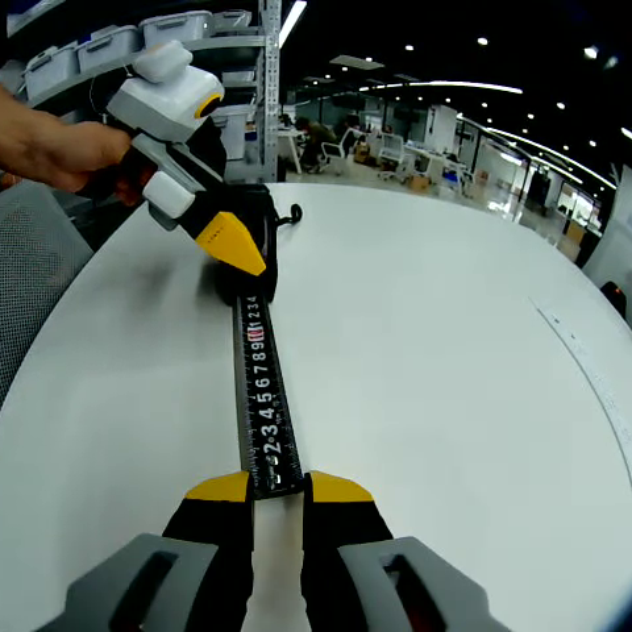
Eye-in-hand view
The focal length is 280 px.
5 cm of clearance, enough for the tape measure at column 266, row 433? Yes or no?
Yes.
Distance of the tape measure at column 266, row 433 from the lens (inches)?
4.9
